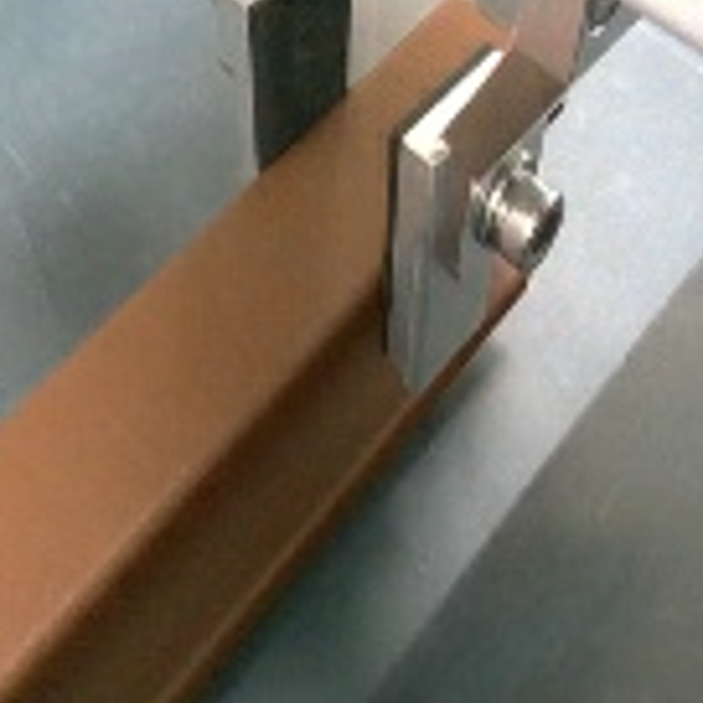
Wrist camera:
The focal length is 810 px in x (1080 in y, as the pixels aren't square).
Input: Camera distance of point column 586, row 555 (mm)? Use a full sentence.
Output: Looking through the camera, point column 586, row 555 is about 142 mm away.
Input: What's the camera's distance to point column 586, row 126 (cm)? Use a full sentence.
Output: In camera coordinates, point column 586, row 126 has a depth of 23.2 cm.
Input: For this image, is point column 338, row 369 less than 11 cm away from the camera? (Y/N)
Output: N
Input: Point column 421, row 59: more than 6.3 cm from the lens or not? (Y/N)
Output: Y
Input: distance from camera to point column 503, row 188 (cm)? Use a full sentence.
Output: In this image, the depth of point column 503, row 188 is roughly 11.2 cm.
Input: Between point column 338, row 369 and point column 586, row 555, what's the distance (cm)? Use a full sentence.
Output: A string stretched from point column 338, row 369 to point column 586, row 555 would measure 5.1 cm.
